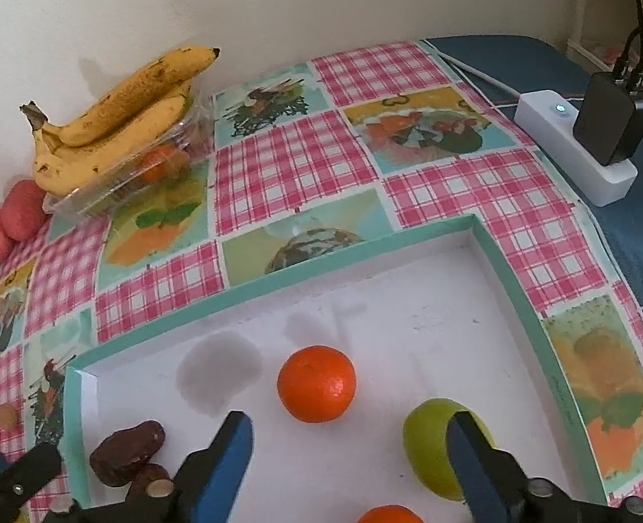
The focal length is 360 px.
Estimate the distance that separates the power strip at x=571, y=145 and pixel x=280, y=346. Reply in plain English. That's roughly 25.5 centimetres.
Is the green fruit at x=431, y=449 further back in the scene than the large orange at x=316, y=383? Answer yes or no. No
Which of pixel x=499, y=370 and pixel x=93, y=146 is at the greater distance from the camera? Reply in plain English. Pixel x=93, y=146, it's more distant.
